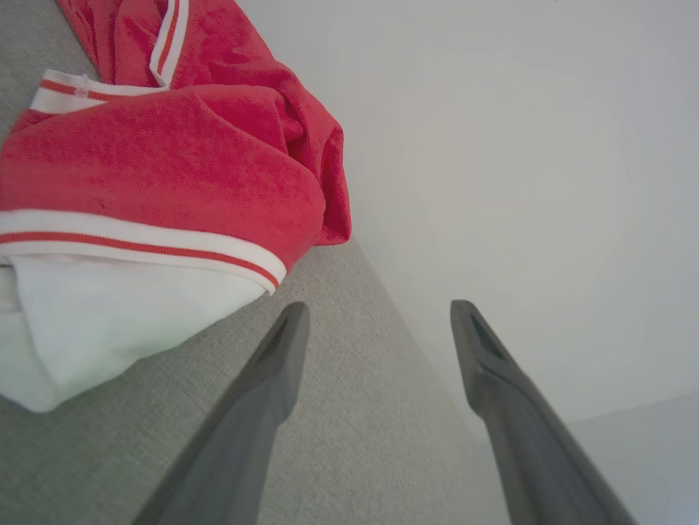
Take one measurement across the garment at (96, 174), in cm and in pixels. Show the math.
True span ~ 12.1 cm
Opposite edges: (37, 90), (202, 327)
Span in pixels = sqrt((202 - 37)**2 + (327 - 90)**2) = 289 px
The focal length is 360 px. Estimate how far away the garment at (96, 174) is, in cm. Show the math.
Depth = focal length * true span / span in pixels = 360 * 12.1 / 289 = 15.1 cm
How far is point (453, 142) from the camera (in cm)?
56.1
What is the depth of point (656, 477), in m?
0.816
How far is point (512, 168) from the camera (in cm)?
57.1
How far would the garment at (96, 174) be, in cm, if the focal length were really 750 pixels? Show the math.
Depth = focal length * true span / span in pixels = 750 * 12.1 / 289 = 31.4 cm
